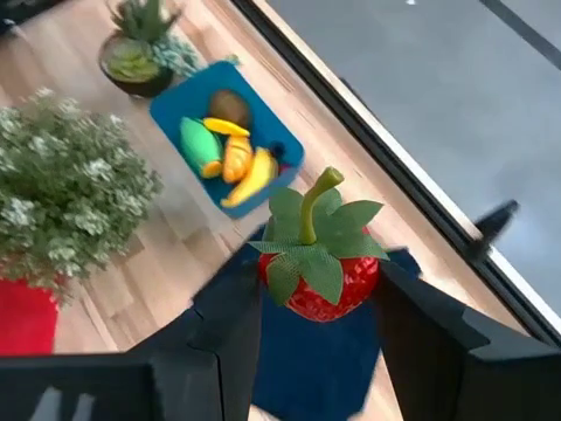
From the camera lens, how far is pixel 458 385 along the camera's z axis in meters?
0.061

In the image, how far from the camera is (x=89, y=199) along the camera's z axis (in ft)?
1.119

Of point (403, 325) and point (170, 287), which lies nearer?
point (403, 325)

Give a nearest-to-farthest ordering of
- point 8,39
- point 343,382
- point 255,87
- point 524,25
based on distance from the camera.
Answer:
point 343,382
point 255,87
point 8,39
point 524,25

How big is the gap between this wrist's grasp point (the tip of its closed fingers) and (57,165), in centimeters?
30.3

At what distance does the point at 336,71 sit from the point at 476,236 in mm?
1280

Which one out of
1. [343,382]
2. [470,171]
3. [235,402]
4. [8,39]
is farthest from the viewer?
[470,171]

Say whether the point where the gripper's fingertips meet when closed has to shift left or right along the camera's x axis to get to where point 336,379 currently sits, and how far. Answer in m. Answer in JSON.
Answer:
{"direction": "right", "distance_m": 0.051}

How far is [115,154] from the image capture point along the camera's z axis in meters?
0.369

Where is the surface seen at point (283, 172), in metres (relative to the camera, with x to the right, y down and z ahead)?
(0.004, -0.046, 0.462)

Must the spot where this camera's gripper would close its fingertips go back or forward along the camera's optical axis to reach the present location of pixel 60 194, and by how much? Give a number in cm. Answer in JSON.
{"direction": "forward", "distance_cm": 23.0}

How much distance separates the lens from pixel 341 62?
1606 millimetres

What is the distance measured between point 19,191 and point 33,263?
0.067m

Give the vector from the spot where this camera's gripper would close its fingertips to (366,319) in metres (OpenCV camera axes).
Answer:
(0.090, 0.111, 0.339)

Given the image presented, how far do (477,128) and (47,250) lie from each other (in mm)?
1561

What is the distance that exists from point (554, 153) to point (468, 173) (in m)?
0.362

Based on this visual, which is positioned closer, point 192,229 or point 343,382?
point 343,382

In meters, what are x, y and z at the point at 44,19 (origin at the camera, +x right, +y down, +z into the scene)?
(-0.388, -0.315, 0.624)

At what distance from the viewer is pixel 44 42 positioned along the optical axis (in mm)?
609

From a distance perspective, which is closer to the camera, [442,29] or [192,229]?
[192,229]

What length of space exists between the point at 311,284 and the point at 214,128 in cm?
44.2

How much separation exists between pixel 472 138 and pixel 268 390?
1382 mm

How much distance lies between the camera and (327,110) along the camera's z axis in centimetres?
55.0

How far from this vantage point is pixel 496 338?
0.201 ft

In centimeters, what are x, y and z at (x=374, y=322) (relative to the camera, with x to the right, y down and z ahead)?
(11.1, 13.2, 44.6)

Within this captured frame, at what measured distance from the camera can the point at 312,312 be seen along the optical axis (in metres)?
0.095

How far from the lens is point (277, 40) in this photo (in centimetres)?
58.1
